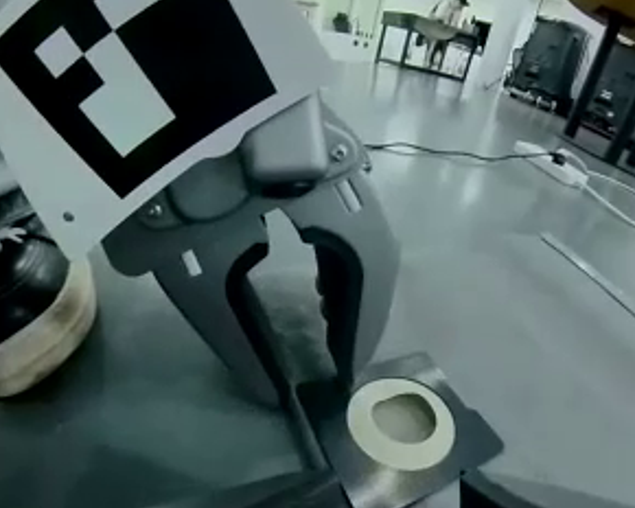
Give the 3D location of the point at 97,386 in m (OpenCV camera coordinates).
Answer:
(-0.149, 0.080, 0.196)

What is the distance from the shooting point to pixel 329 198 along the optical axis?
0.504 feet

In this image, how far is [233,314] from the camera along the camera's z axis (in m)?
0.158

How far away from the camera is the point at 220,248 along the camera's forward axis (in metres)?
0.152

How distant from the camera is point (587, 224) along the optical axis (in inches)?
17.52

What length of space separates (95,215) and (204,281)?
0.054m

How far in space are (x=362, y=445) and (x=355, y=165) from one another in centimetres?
14.4

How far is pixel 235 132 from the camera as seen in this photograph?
0.393 feet

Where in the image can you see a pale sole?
(22, 358)

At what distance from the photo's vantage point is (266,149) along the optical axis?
0.128m

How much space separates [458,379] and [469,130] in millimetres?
840

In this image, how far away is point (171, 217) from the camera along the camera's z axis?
144 mm

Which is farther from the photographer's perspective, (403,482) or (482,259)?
(482,259)

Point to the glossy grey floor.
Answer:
[612, 320]

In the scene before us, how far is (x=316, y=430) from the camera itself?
0.170 m

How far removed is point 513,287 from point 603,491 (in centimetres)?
20.2

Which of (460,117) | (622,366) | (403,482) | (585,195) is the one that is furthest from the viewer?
(460,117)

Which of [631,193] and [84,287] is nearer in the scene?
[84,287]

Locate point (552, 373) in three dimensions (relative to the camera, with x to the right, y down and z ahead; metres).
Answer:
(0.179, 0.089, 0.202)
